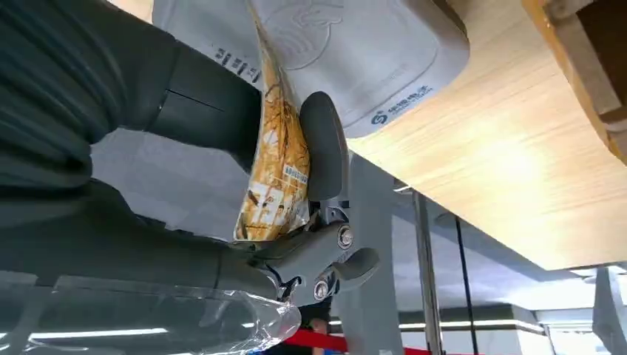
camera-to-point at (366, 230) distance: 1.25 m.
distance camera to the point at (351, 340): 1.07 m.
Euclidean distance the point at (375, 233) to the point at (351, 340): 0.40 m.
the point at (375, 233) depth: 1.27 m.
